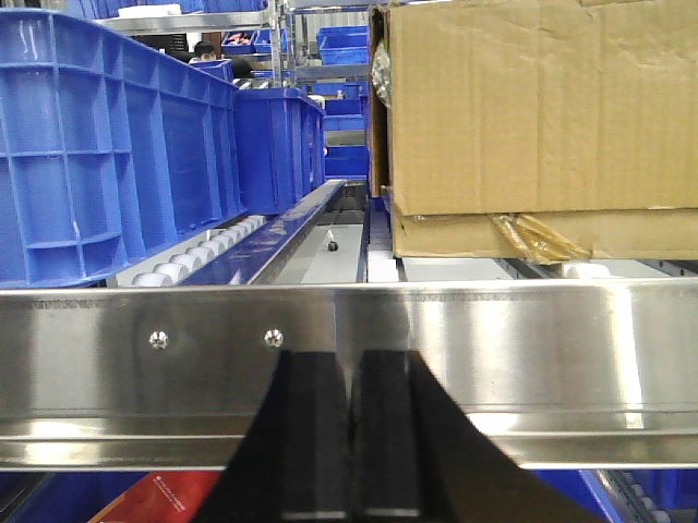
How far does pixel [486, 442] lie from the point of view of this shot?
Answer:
8.3 cm.
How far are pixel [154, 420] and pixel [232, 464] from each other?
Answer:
22.8 cm.
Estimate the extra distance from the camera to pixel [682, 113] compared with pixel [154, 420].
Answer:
10.2 cm.
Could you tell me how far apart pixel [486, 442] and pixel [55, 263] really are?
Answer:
31.6 cm.
